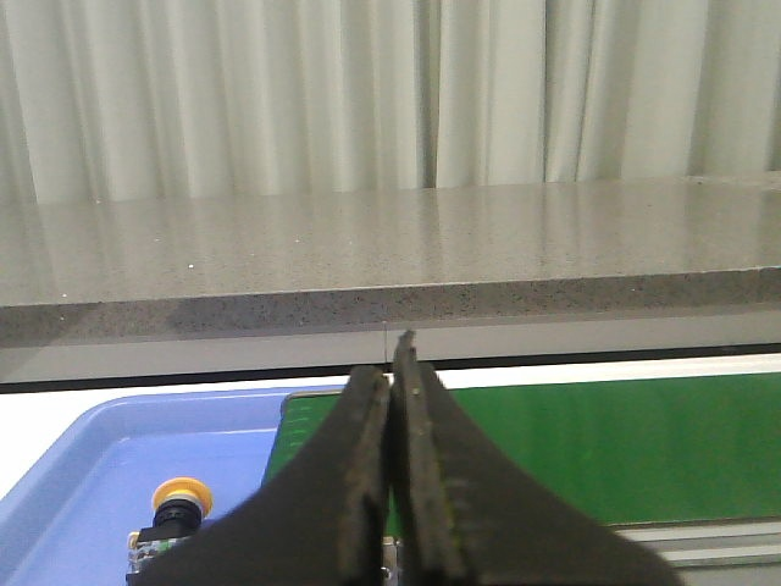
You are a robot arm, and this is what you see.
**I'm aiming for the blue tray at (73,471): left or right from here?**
Left.

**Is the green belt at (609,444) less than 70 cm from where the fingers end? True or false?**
True.

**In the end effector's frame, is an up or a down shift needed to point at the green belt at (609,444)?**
Down.

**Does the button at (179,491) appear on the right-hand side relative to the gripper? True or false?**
False.

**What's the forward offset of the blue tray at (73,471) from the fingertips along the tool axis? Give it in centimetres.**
28.1 cm.

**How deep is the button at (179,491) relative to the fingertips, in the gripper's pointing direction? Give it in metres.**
0.226 m.

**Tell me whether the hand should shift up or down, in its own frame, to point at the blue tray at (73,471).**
Down.

